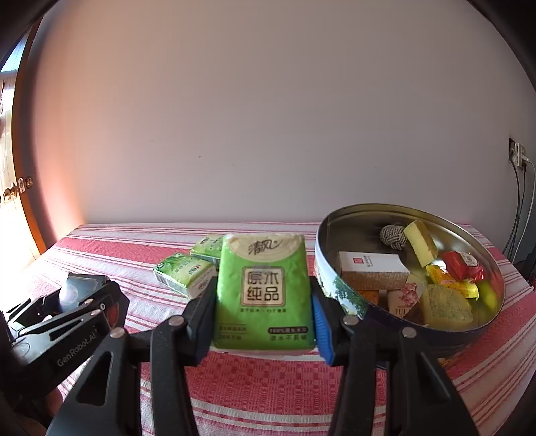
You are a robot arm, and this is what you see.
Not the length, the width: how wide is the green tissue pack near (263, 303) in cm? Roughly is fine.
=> 5 cm
